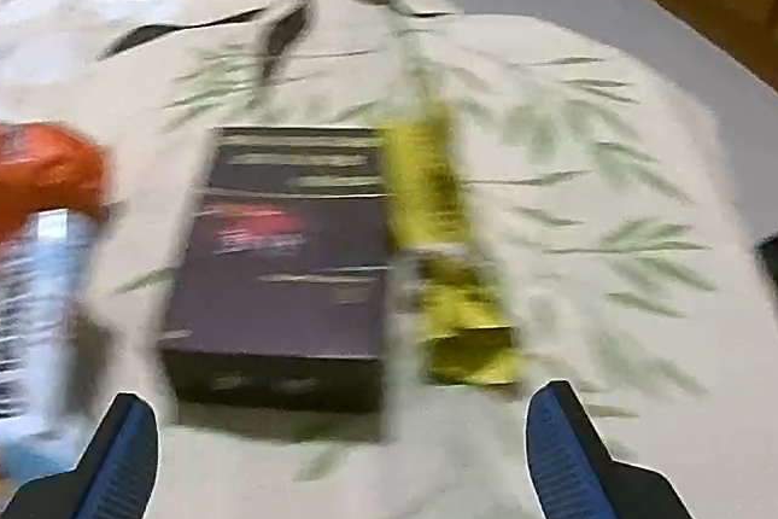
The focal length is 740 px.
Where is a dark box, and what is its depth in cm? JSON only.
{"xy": [288, 263], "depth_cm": 18.3}
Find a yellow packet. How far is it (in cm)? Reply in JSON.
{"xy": [445, 257], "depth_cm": 18.5}
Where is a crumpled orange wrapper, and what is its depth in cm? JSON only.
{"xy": [13, 191], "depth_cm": 19.7}
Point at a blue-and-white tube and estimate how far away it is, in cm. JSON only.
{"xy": [29, 354], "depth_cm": 15.3}
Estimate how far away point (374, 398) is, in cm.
17.0
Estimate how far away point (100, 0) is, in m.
0.372
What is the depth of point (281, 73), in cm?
28.3
